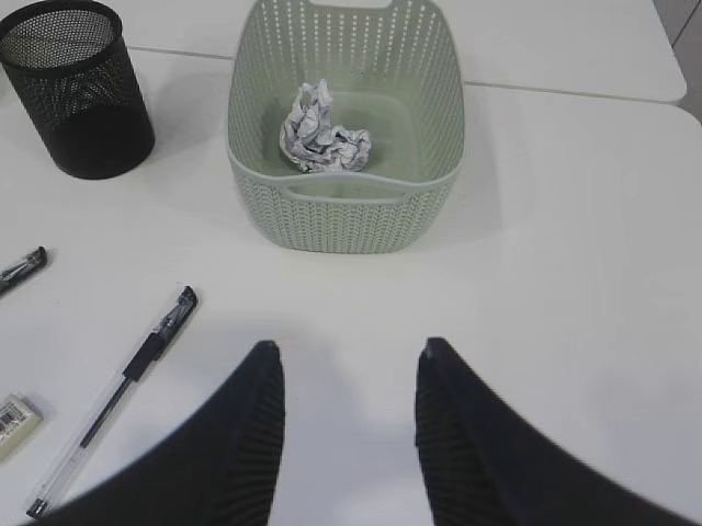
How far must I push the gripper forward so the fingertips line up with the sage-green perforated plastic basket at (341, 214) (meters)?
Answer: 0.208m in the pointing direction.
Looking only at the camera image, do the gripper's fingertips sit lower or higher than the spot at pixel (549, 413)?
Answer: The gripper's fingertips are higher in the camera image.
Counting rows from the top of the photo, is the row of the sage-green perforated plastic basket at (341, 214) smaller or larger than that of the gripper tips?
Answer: The row number is smaller for the sage-green perforated plastic basket at (341, 214).
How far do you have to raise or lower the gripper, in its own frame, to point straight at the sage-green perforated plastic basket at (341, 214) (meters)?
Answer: It's 0.048m down.
